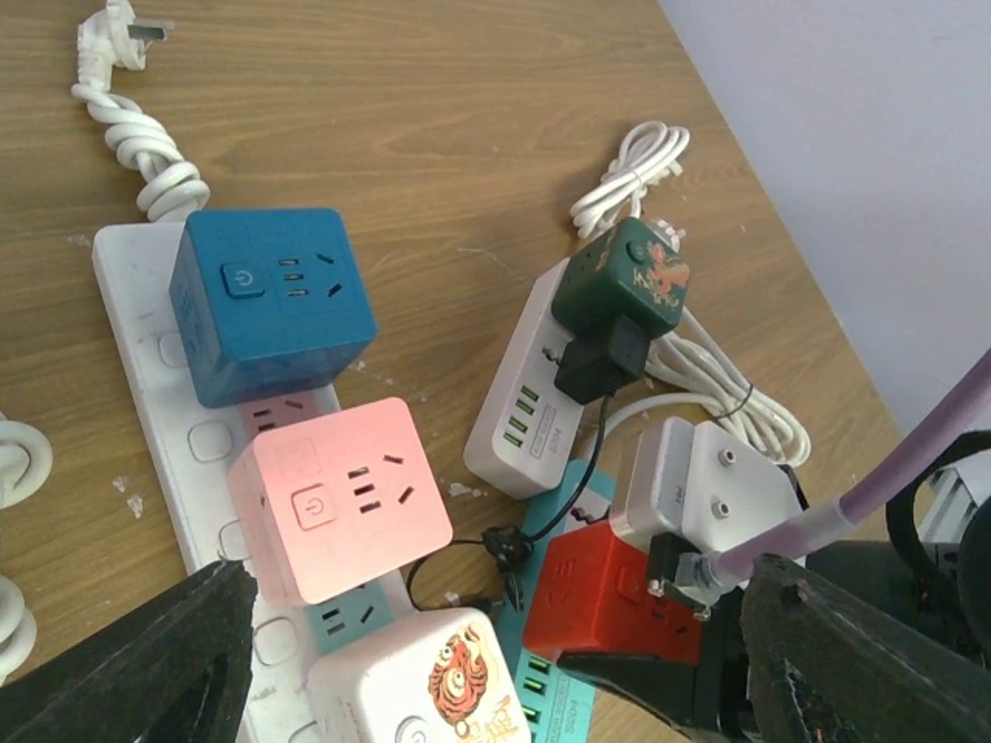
> Report the vector from the camera to the long white strip as three numbers in inches, with axes x right, y down, z forward.
[-5.7, -0.3, 9.7]
